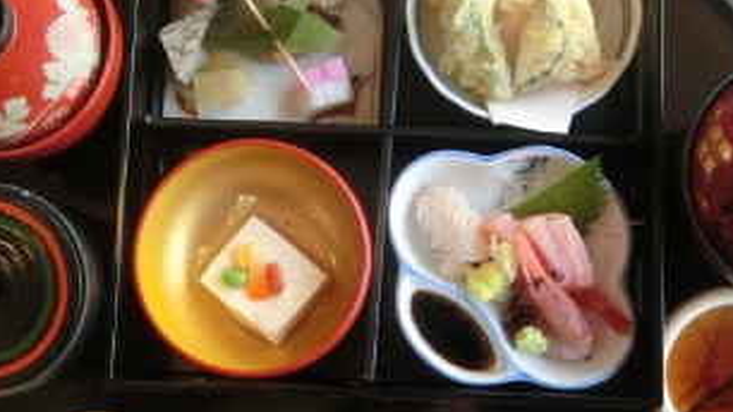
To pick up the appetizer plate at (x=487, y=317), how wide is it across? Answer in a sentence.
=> For the appetizer plate at (x=487, y=317), the width is 12.8 centimeters.
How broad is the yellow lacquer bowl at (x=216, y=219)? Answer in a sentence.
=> The width of the yellow lacquer bowl at (x=216, y=219) is 12.4 centimeters.
